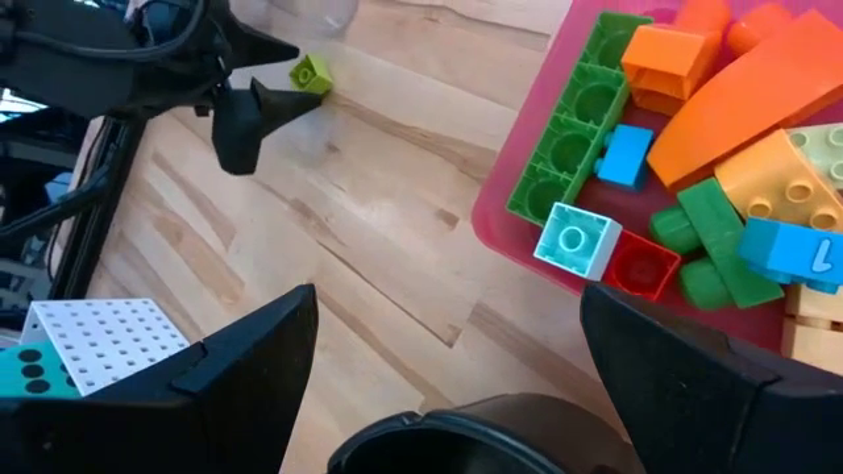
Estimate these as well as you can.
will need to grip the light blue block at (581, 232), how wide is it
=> ~0.035 m
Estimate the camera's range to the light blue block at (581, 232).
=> ~0.217 m
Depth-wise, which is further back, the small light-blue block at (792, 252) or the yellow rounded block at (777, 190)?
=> The yellow rounded block
